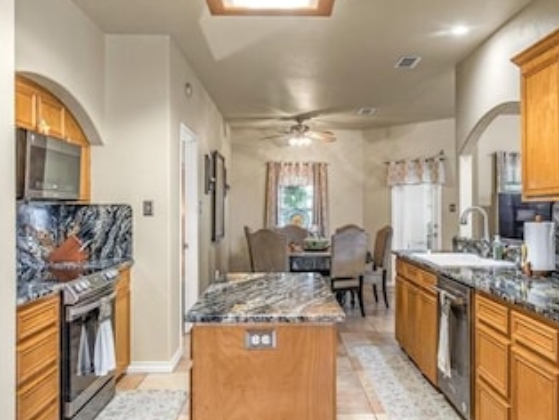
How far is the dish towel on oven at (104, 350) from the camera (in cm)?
310.5
